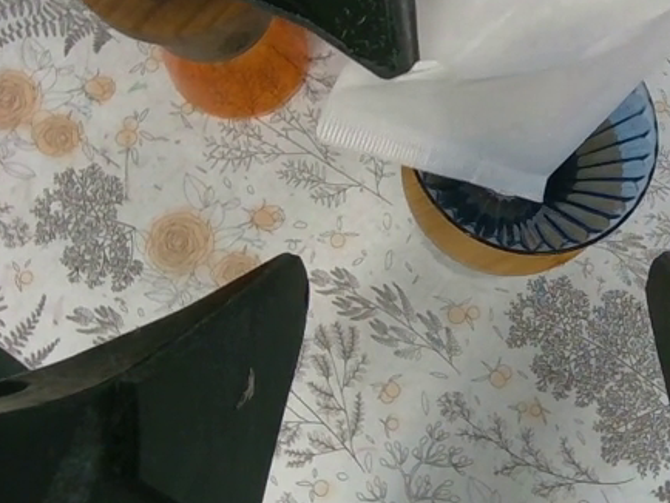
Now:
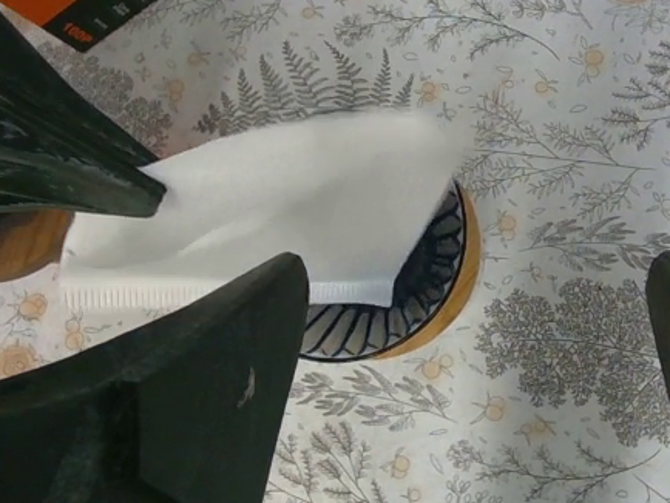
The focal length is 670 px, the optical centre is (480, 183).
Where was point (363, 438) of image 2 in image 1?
[366, 351]
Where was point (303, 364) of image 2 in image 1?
[338, 257]
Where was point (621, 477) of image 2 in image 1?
[590, 488]
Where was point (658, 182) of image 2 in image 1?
out of view
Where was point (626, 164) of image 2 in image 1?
out of view
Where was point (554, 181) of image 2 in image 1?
hidden
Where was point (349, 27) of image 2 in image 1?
out of view
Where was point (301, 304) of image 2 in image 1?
on the gripper
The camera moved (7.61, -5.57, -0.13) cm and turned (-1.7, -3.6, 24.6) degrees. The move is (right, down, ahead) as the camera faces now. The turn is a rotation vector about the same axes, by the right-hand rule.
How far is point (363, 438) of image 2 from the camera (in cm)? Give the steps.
In image 1: (366, 351)
Lens distortion: small
Without the rotation = (366, 351) rotated by (1.7, 3.6, -24.6) degrees = (483, 353)
Parallax in x = 483 - 363 = 120 px
Pixels from centre = 483 - 480 = 3 px
Depth = (focal length * move right - pixels from centre * move ahead) / parallax = (670 * 7.61 - 3 * (-0.13)) / 120 = (5098.7 - (-0.39)) / 120 = 5099.09 / 120 = 42.5 cm
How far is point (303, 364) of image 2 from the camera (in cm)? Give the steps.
In image 1: (338, 257)
Lens distortion: small
Without the rotation = (338, 257) rotated by (1.7, 3.6, -24.6) degrees = (419, 280)
Parallax in x = 419 - 303 = 116 px
Pixels from centre = 419 - 480 = -61 px
Depth = (focal length * move right - pixels from centre * move ahead) / parallax = (670 * 7.61 - (-61) * (-0.13)) / 116 = (5098.7 - 7.93) / 116 = 5090.77 / 116 = 43.9 cm
